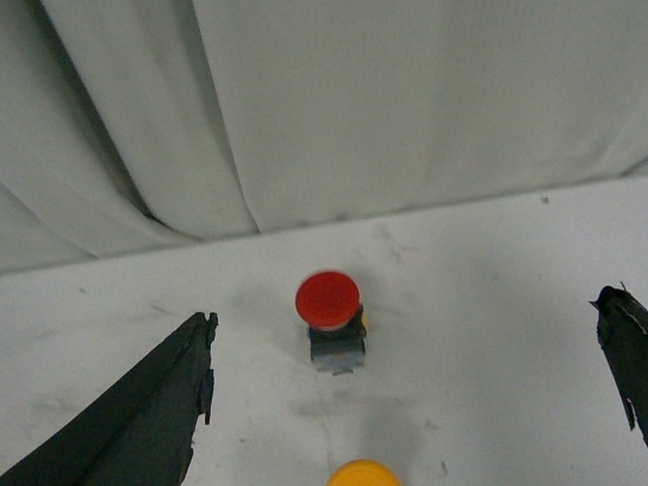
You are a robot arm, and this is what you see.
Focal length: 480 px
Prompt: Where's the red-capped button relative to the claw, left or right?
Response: Left

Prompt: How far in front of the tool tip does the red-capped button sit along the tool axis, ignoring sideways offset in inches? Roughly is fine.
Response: 5 inches

